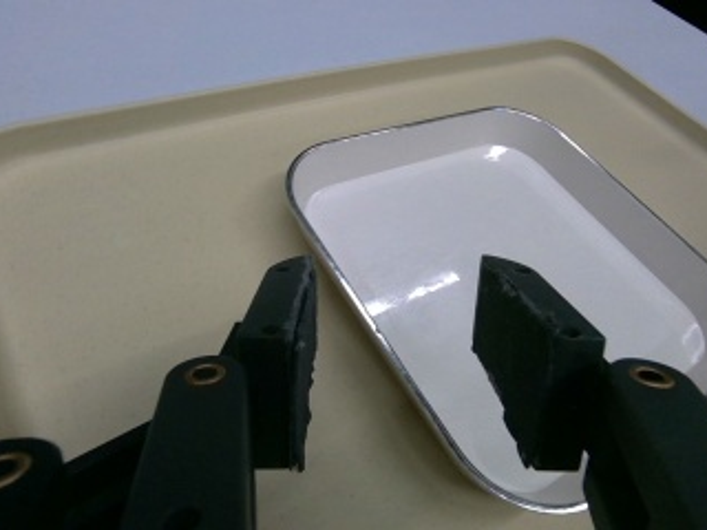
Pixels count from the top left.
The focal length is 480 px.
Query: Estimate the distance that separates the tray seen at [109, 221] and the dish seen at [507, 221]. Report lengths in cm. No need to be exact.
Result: Just about 17 cm.
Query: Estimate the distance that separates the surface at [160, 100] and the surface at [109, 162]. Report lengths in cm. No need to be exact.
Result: Just about 3 cm.
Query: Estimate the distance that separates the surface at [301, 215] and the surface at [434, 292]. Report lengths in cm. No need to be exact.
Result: Just about 6 cm.
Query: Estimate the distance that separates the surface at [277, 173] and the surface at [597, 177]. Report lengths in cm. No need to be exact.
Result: Just about 16 cm.
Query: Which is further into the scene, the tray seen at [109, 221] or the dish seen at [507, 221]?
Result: Farther: the dish
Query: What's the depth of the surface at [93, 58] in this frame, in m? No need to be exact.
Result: The camera is 0.23 m from the surface at [93, 58].
